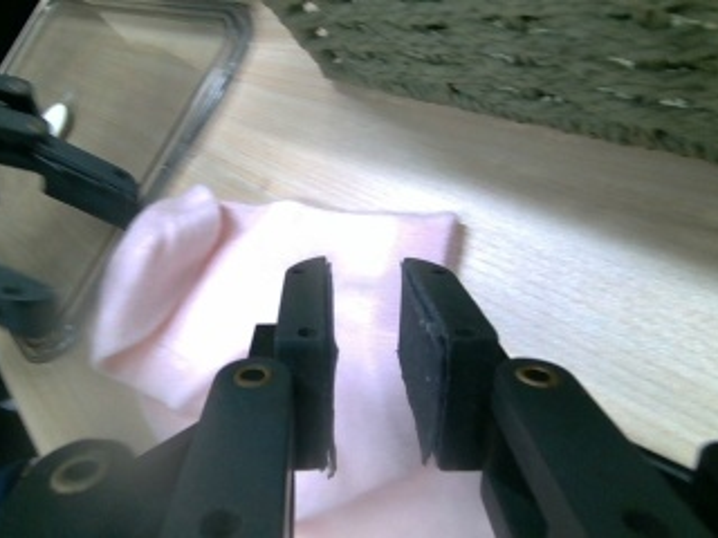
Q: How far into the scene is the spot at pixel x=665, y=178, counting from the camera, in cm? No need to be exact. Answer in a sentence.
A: Seen from the camera, the spot at pixel x=665, y=178 lies at a depth of 12 centimetres.
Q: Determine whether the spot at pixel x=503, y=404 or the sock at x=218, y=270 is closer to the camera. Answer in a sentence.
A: Between the sock at x=218, y=270 and the spot at pixel x=503, y=404, the nearer to the camera turns out to be the spot at pixel x=503, y=404.
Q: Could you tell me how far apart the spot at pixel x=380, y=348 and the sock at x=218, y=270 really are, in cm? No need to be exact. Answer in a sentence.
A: As the crow flies, the spot at pixel x=380, y=348 to the sock at x=218, y=270 is 8 centimetres.
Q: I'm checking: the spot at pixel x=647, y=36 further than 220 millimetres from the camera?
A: no
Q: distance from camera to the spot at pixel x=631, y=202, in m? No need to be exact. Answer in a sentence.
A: Along the camera's viewing axis, the spot at pixel x=631, y=202 is 0.12 metres out.
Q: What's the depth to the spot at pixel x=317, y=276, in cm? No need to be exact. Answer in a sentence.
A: The range from the camera to the spot at pixel x=317, y=276 is 9 centimetres.
